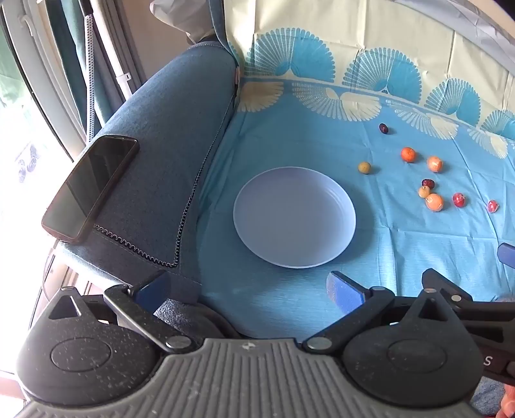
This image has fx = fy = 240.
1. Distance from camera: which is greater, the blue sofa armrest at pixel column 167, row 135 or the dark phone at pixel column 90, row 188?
the blue sofa armrest
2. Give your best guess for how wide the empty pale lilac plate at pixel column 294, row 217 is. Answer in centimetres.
approx. 19.8 centimetres
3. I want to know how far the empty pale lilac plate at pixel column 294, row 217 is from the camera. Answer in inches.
approx. 15.3 inches
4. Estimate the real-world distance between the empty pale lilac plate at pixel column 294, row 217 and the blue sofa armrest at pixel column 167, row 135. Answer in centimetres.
approx. 24.2 centimetres
